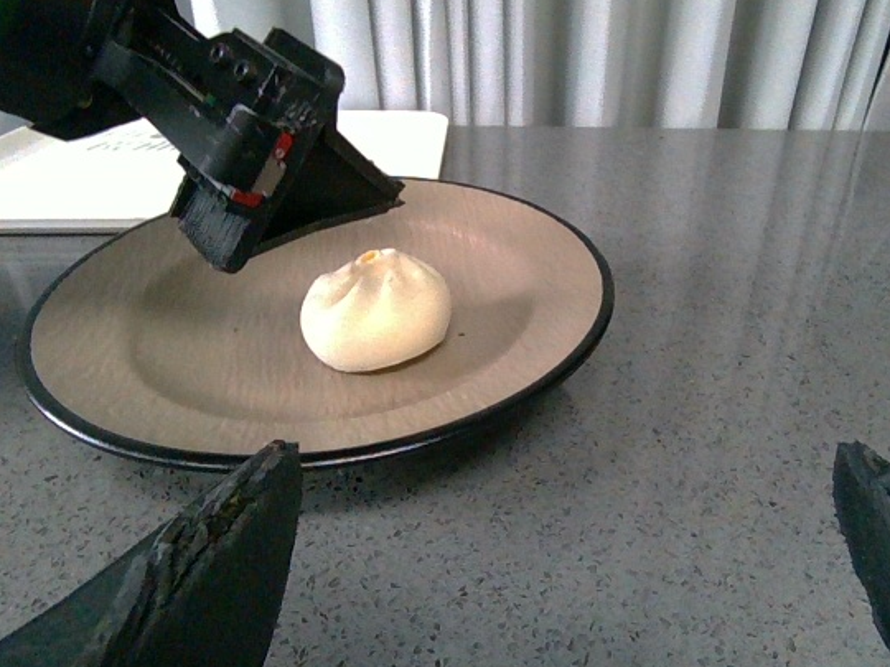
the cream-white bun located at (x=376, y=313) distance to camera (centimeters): 24
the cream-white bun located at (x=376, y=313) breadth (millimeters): 56
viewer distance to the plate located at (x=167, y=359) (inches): 10
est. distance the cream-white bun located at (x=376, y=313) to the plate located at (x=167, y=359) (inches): 3
